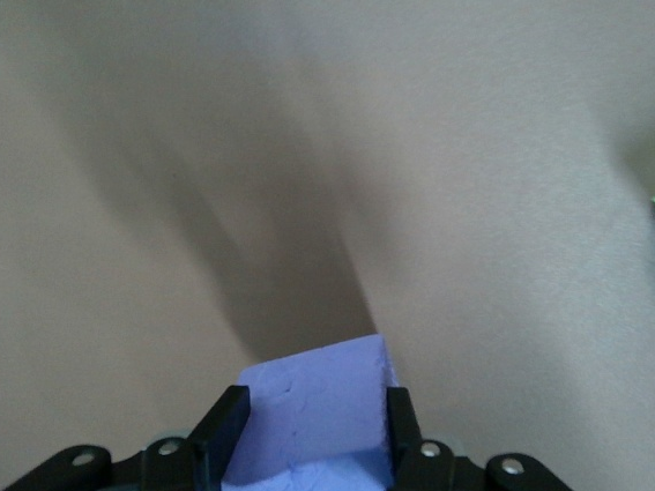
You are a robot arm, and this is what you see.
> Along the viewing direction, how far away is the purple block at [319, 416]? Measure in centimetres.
13.9 cm
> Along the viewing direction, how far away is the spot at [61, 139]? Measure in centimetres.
21.6 cm
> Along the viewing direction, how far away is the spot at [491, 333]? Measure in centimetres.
20.1 cm
